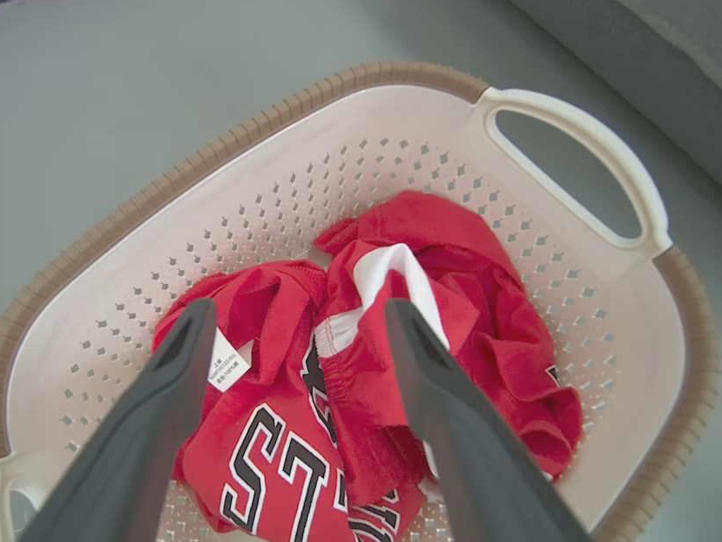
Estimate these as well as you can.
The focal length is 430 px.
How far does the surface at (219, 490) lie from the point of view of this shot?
21.2 centimeters
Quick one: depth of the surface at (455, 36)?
46.7 centimeters
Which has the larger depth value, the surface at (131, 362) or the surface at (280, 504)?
The surface at (131, 362)
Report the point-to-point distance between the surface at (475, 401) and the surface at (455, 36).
48.7 centimeters
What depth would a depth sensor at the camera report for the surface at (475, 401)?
7.3 centimeters
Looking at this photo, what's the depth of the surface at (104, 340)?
21.7 centimeters
